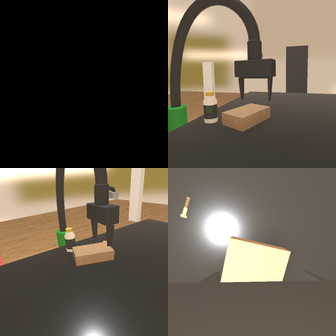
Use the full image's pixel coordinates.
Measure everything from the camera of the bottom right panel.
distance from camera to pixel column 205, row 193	21.3 centimetres.
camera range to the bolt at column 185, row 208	21.0 centimetres.
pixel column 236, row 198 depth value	21.5 centimetres.
